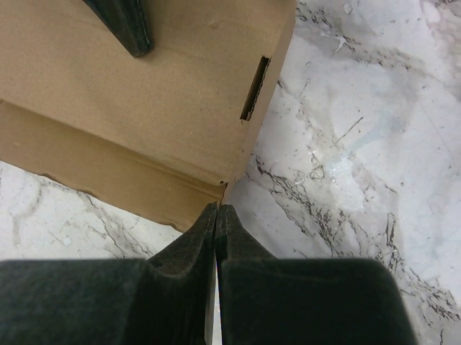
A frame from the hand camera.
Question: find the forward offset of the cardboard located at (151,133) from the fingertips along the approach axis
Use centimetres.
Answer: 2.1 cm.

Question: On which side, left or right, of the fingers is the cardboard?
Answer: Left.

